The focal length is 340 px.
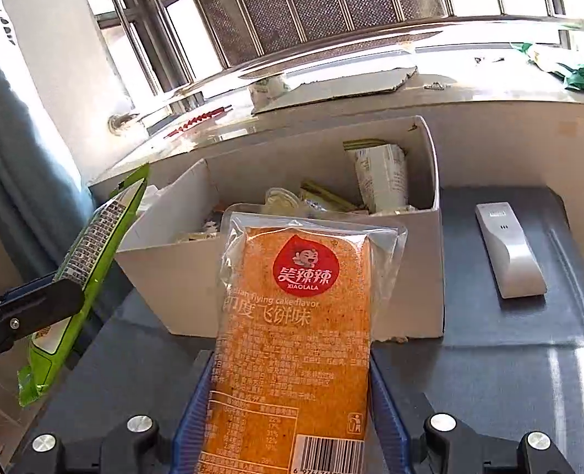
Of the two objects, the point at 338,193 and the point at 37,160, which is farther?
the point at 37,160

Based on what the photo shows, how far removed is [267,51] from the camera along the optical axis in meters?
0.83

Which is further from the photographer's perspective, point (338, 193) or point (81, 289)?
point (338, 193)

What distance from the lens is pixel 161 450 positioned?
0.06m

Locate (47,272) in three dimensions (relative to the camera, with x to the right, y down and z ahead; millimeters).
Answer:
(-575, 68, 644)

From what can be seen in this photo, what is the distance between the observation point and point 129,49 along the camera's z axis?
856mm

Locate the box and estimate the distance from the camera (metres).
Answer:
(409, 276), 0.216 metres

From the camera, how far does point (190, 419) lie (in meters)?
0.08

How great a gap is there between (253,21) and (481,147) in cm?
71.3

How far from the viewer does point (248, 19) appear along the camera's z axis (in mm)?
783

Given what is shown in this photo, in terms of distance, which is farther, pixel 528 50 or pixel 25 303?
pixel 528 50

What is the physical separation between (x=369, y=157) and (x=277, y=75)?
48.3 centimetres

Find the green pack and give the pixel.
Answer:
[96,253]

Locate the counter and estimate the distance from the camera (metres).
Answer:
(514, 365), 0.200 metres

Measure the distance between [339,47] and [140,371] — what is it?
0.81m

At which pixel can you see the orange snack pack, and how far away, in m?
(294, 386), 0.099 m

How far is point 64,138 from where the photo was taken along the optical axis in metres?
0.65

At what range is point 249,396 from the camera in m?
0.10

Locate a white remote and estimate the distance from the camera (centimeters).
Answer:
[509, 248], 26.4 centimeters

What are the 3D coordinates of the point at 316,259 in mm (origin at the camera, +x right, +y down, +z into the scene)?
(10, 9, 131)

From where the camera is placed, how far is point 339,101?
496mm

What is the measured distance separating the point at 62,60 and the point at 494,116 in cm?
91.9
